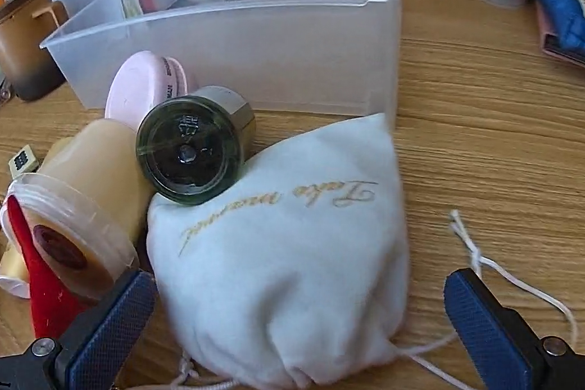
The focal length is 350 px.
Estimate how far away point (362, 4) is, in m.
0.135
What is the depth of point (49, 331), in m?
0.083
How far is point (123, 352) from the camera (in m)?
0.079
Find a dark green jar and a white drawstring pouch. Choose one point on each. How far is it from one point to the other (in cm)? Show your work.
Dark green jar: at (196, 140), depth ≈ 12.0 cm
White drawstring pouch: at (283, 277), depth ≈ 9.5 cm
Gap across the image ≈ 5.2 cm
Depth gap = 12.0 − 9.5 = 2.5 cm
Distance = √(gap across the image² + depth gap²) = √(5.2² + 2.5²) = 5.8 cm
